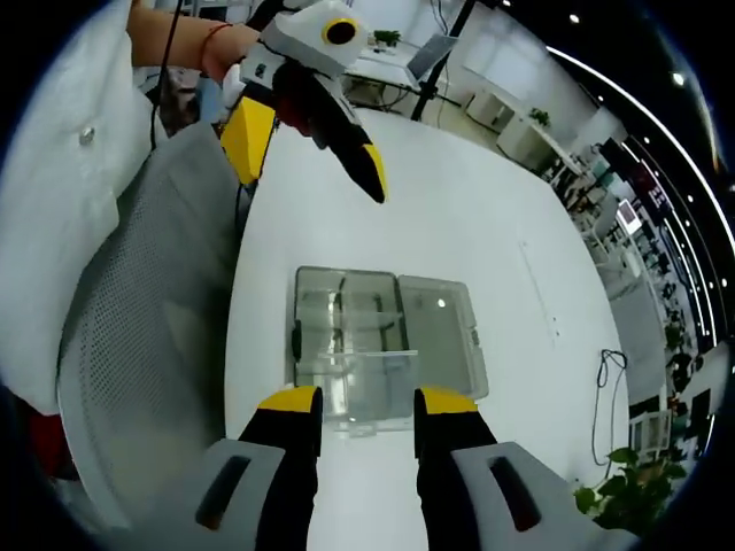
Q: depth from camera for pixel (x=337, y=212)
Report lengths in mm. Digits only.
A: 370
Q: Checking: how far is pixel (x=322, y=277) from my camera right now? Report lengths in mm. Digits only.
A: 272
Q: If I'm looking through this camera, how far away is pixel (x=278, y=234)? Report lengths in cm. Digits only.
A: 32.1
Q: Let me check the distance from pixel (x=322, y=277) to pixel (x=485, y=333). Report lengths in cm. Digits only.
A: 26.1
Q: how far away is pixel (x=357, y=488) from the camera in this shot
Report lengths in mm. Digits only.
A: 195
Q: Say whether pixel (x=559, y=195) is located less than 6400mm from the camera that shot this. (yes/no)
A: yes
